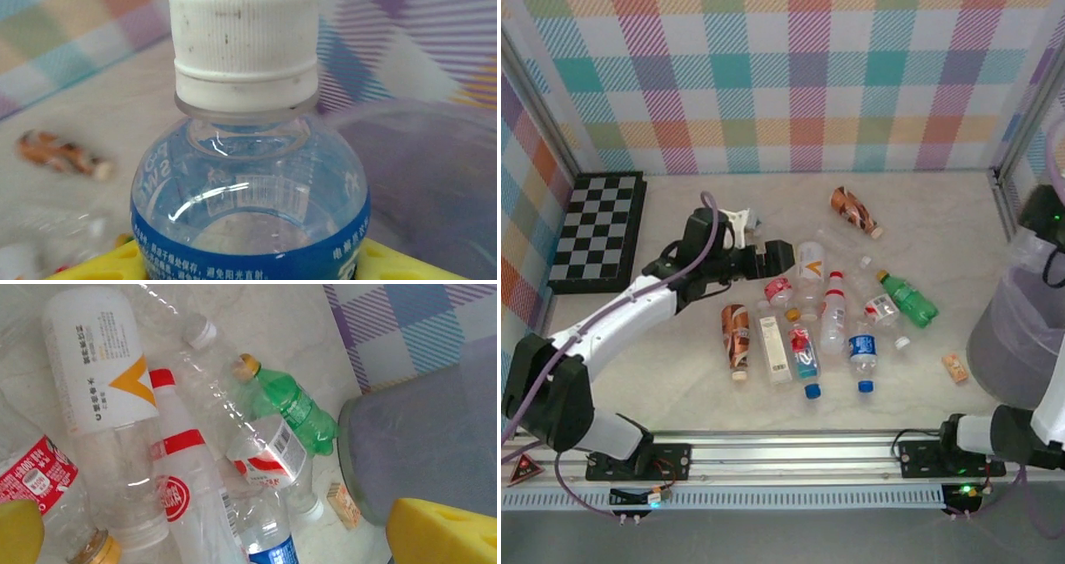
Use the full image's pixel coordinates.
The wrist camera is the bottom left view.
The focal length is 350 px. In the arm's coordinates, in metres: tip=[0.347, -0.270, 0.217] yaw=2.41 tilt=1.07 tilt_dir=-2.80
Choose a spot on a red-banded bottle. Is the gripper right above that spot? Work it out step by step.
Red-banded bottle: pixel (181, 483)
Spot straight below the gripper: (18, 532)
Error right in the picture ≈ 0.099 m
Error up in the picture ≈ 0.036 m
Picture right, in the arm's axes = (cos(yaw), sin(yaw)) = (cos(2.41), sin(2.41)) = (-0.744, 0.668)
Picture up, in the arm's axes = (-sin(yaw), cos(yaw)) = (-0.668, -0.744)
Move = error right * picture right + error up * picture up = 0.099 * (-0.744, 0.668) + 0.036 * (-0.668, -0.744) = (-0.098, 0.039) m
Goal = tip + move = (0.347, -0.270) + (-0.098, 0.039) = (0.249, -0.231) m
Distance to move = sqrt((-0.098)^2 + 0.039^2) = 0.105 m
Lined up (within 0.02 m)? 0.105 >= 0.02, so no
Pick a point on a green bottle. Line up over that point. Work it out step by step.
Green bottle: pixel (291, 408)
Spot straight below the gripper: (18, 532)
Error right in the picture ≈ 0.231 m
Error up in the picture ≈ 0.126 m
Picture right, in the arm's axes = (cos(yaw), sin(yaw)) = (cos(2.41), sin(2.41)) = (-0.744, 0.668)
Picture up, in the arm's axes = (-sin(yaw), cos(yaw)) = (-0.668, -0.744)
Move = error right * picture right + error up * picture up = 0.231 * (-0.744, 0.668) + 0.126 * (-0.668, -0.744) = (-0.256, 0.061) m
Goal = tip + move = (0.347, -0.270) + (-0.256, 0.061) = (0.091, -0.209) m
Distance to move = sqrt((-0.256)^2 + 0.061^2) = 0.263 m
Already lined up (within 0.02 m)? 0.263 >= 0.02, so no
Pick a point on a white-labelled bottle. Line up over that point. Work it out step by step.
White-labelled bottle: pixel (98, 365)
Spot straight below the gripper: (18, 532)
Error right in the picture ≈ 0.010 m
Error up in the picture ≈ 0.101 m
Picture right, in the arm's axes = (cos(yaw), sin(yaw)) = (cos(2.41), sin(2.41)) = (-0.744, 0.668)
Picture up, in the arm's axes = (-sin(yaw), cos(yaw)) = (-0.668, -0.744)
Move = error right * picture right + error up * picture up = 0.010 * (-0.744, 0.668) + 0.101 * (-0.668, -0.744) = (-0.075, -0.068) m
Goal = tip + move = (0.347, -0.270) + (-0.075, -0.068) = (0.272, -0.338) m
Distance to move = sqrt((-0.075)^2 + (-0.068)^2) = 0.101 m
Already lined up (within 0.02 m)? 0.101 >= 0.02, so no
